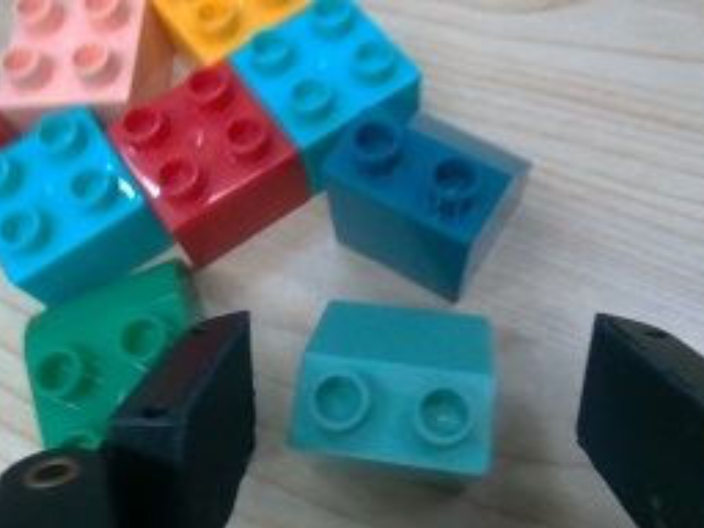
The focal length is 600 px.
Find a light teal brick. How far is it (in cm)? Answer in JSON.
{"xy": [394, 389], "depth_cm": 9.8}
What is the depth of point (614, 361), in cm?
8.5
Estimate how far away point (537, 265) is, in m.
0.132
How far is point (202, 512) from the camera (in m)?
0.072
